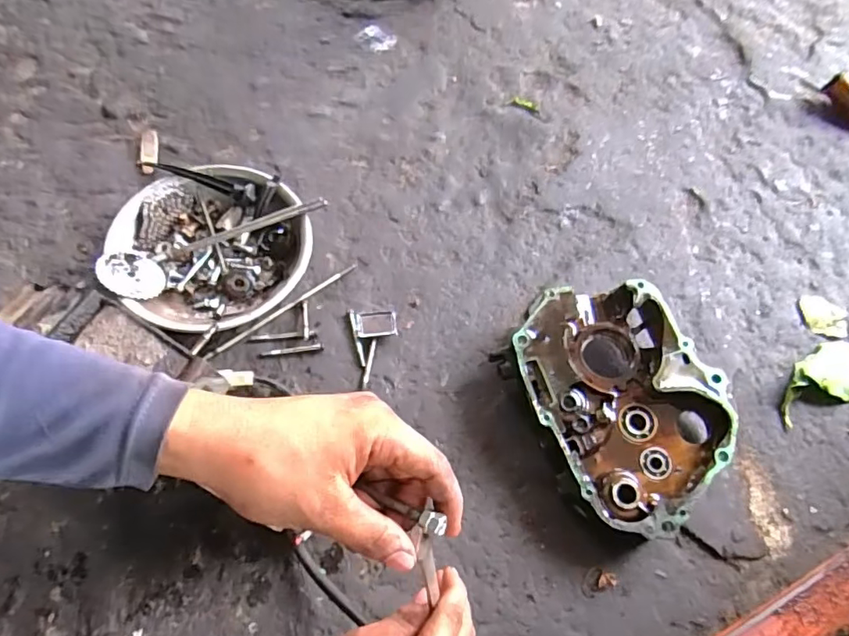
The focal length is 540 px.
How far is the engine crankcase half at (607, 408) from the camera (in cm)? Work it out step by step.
Opposite edges: (546, 289), (675, 535)
Physical size ≈ 27.6 cm
Size in the image = sqrt((675 - 546)^2 + (535 - 289)^2) = 278 px
Distance = focal length * physical size / size in the image = 540 * 27.6 / 278 = 53.6 cm
